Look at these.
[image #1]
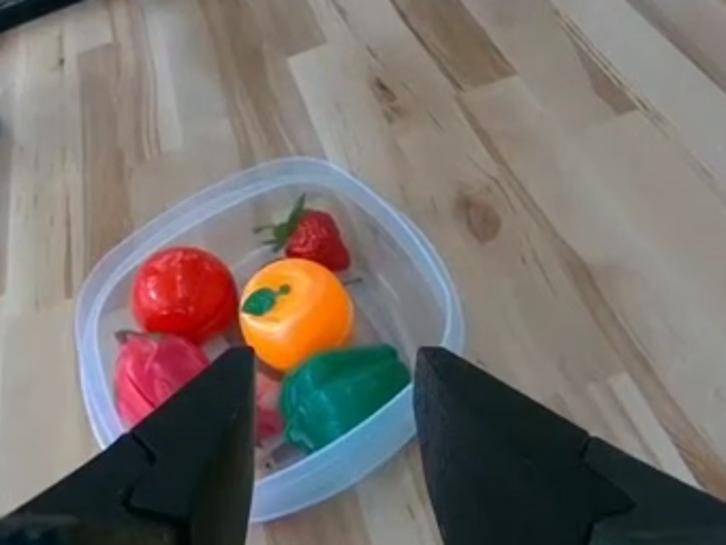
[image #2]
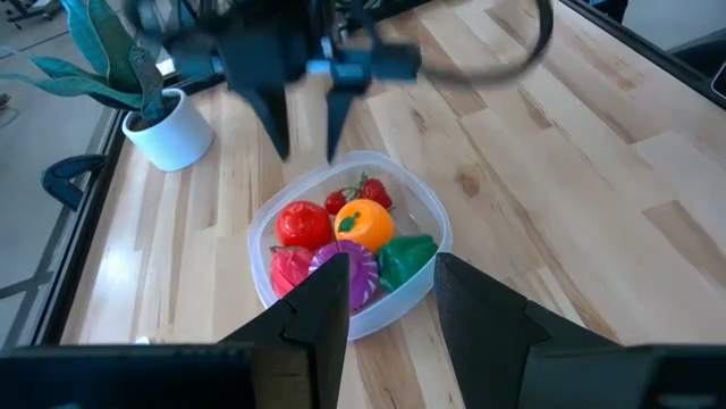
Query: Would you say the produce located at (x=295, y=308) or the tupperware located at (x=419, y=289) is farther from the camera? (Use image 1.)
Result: The tupperware.
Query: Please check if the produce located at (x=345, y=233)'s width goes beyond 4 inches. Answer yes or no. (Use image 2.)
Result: No.
